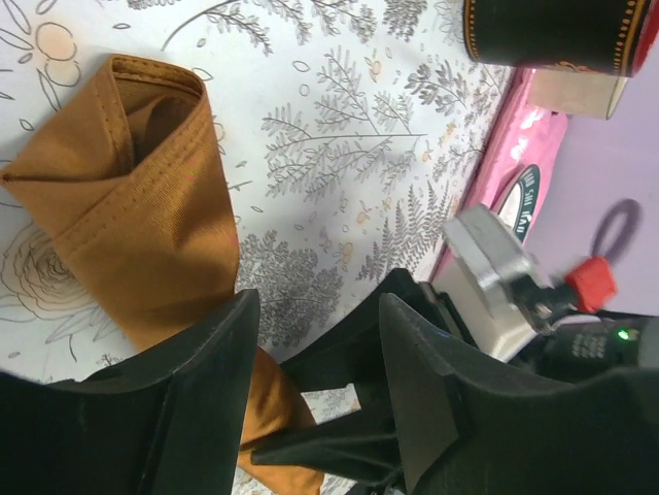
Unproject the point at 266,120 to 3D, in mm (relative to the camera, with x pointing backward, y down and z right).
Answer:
(-189, -61, -26)

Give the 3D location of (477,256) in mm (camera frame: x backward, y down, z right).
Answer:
(-175, 2, 68)

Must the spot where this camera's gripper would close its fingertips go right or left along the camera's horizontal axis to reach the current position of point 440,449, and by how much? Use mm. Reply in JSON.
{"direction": "right", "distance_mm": 23}

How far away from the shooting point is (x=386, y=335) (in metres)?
0.130

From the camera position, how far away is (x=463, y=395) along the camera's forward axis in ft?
0.204

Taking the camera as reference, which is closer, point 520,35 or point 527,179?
point 520,35

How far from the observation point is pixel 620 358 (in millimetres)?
196

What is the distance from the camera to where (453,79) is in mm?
317

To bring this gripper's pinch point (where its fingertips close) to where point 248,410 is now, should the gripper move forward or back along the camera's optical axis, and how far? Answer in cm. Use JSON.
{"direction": "forward", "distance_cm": 5.7}

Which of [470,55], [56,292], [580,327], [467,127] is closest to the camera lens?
[56,292]

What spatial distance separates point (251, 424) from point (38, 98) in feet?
0.562

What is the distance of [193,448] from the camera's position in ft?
0.248

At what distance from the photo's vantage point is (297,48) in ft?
0.617

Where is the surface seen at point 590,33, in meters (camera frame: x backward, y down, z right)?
(-0.251, -0.137, 0.169)

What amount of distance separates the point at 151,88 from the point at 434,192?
10.84 inches

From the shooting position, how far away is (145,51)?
13.8 cm

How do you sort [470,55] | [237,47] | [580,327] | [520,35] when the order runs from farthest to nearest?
[470,55] → [520,35] → [580,327] → [237,47]

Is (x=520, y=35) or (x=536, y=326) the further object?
(x=520, y=35)

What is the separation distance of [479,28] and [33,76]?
288 millimetres

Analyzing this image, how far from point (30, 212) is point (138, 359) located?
0.241ft

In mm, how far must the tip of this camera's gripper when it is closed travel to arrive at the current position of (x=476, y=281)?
72

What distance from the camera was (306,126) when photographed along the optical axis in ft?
0.692

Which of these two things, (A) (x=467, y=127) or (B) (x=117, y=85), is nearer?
(B) (x=117, y=85)

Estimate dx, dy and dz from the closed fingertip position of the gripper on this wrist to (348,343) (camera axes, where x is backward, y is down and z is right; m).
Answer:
(-0.084, 0.035, 0.017)

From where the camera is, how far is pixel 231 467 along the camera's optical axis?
0.107 m

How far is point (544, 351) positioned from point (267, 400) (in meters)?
0.159

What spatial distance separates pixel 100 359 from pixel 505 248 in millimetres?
177
